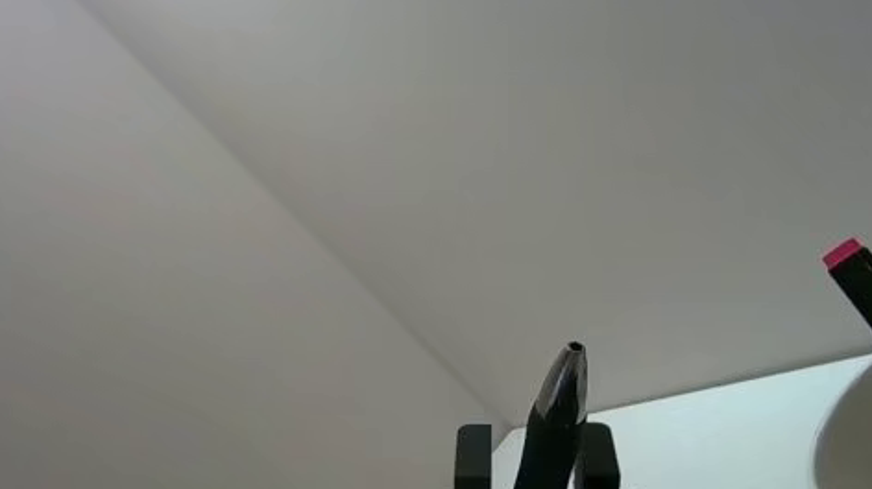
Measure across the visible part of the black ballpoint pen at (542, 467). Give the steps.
Physical span ≈ 1.1 cm
Edge pixels: (520, 463), (570, 474)
Apparent span = √((570 − 520)² + (474 − 463)²) = 51 px
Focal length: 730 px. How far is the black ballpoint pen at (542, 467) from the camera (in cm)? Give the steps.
Depth = focal length × physical span / apparent span = 730 × 1.1 / 51 = 15.7 cm
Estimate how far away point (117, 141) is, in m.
0.842
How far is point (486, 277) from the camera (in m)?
0.748
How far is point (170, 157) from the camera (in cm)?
86.9
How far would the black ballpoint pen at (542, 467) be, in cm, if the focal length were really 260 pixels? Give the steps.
Depth = focal length × physical span / apparent span = 260 × 1.1 / 51 = 5.6 cm
